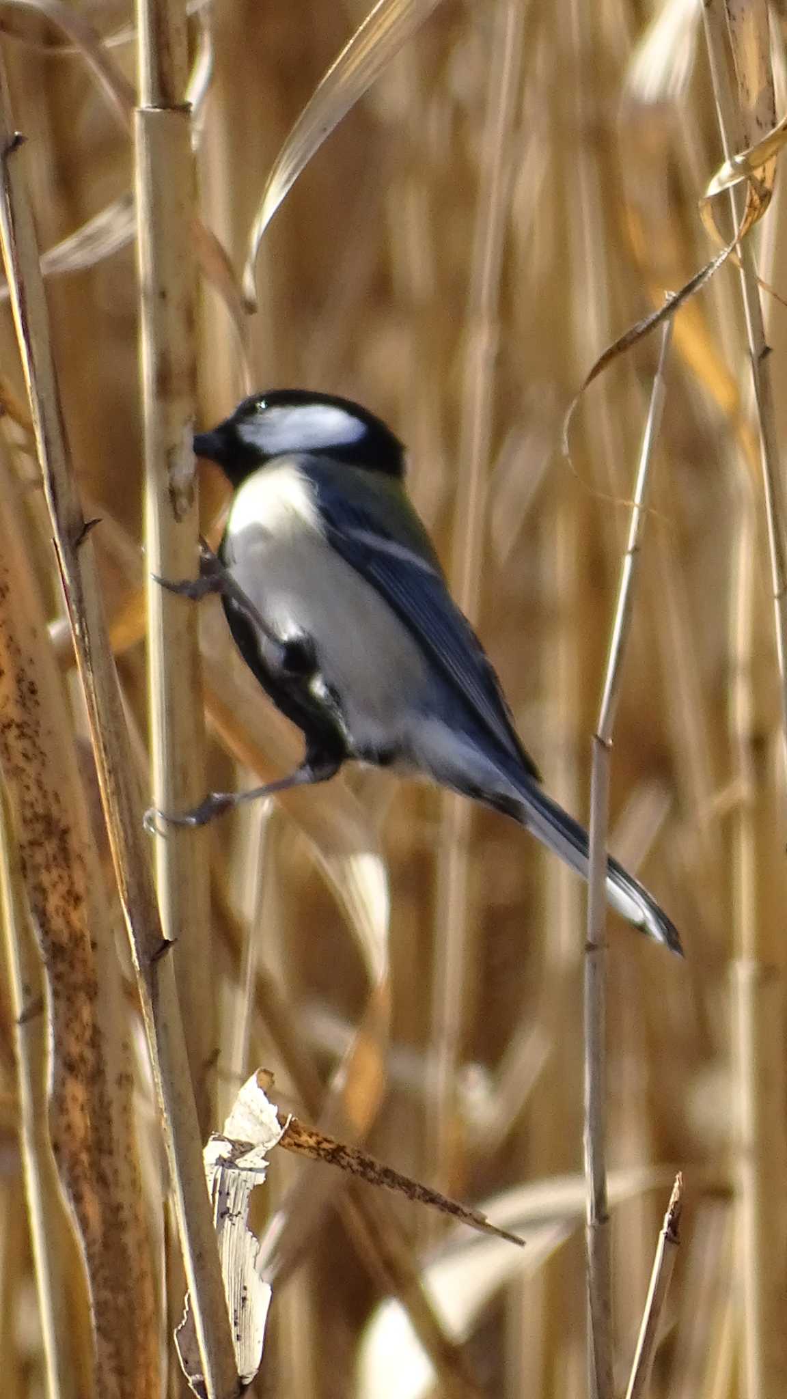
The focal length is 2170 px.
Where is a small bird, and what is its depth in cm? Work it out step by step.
Position in the image: (366, 624)
Edge pixels: (227, 419), (677, 951)
Span in pixels = √((677 - 227)² + (951 - 419)²) = 697 px
Actual span ≈ 14.5 cm
Depth = focal length · actual span / span in pixels = 2170 · 14.5 / 697 = 45.1 cm
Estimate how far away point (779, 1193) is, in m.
0.444
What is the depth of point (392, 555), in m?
0.454
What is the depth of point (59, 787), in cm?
34.8
